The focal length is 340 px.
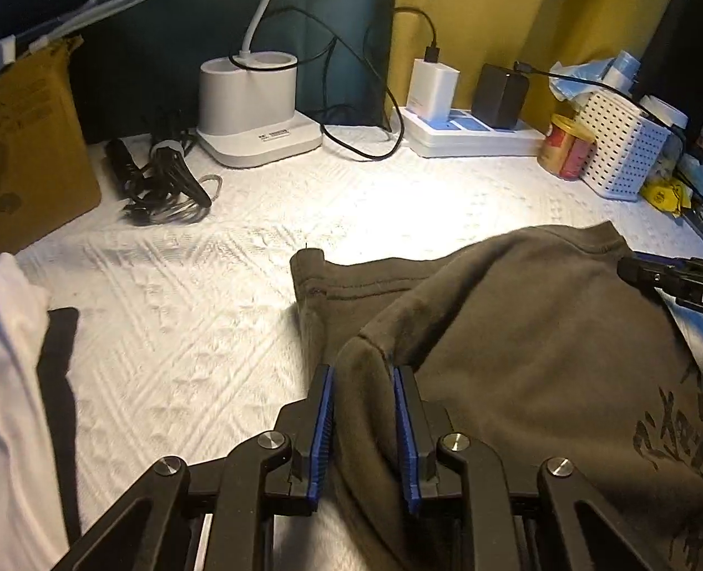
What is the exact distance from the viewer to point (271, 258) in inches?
7.34

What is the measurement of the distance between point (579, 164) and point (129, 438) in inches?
17.53

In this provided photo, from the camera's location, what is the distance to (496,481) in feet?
0.19

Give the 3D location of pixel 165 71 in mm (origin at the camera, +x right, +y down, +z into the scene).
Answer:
(-168, -191, 228)

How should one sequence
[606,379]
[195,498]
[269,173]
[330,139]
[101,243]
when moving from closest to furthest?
1. [195,498]
2. [606,379]
3. [101,243]
4. [269,173]
5. [330,139]

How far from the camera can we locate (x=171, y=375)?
13.4 cm

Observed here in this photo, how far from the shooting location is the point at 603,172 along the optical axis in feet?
0.96

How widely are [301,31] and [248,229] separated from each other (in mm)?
202

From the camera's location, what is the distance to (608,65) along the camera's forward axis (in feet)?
0.79

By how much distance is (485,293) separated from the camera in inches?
6.40

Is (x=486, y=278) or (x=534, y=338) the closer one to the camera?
(x=534, y=338)

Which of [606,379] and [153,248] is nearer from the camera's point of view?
[606,379]

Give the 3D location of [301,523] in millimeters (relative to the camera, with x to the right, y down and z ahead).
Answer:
(-20, 88, 103)

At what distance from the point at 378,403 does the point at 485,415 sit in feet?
0.15

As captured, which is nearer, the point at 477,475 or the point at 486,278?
the point at 477,475

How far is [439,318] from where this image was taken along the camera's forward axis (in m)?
0.15

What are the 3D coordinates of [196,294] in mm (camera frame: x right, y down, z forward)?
(-80, 5, 163)

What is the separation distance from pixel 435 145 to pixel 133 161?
25.9cm

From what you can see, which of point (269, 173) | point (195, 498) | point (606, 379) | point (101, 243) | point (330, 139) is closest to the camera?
point (195, 498)

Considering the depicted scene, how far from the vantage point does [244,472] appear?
64 millimetres

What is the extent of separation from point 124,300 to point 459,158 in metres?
0.30

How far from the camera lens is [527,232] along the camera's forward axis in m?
0.20

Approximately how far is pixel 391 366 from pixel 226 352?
0.07m
